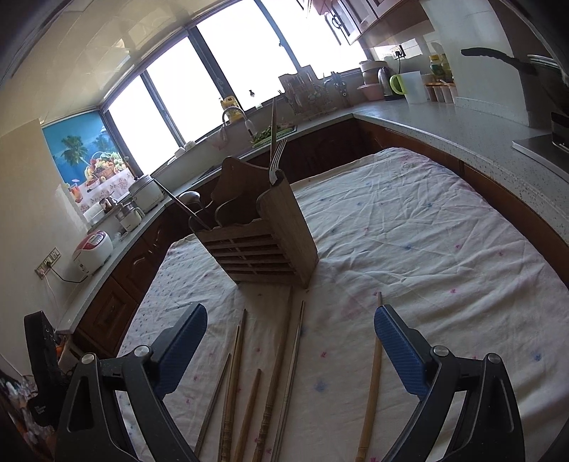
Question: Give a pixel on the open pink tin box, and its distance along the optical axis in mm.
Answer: Can't see any open pink tin box.

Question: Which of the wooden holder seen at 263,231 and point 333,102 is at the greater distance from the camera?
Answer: Point 333,102.

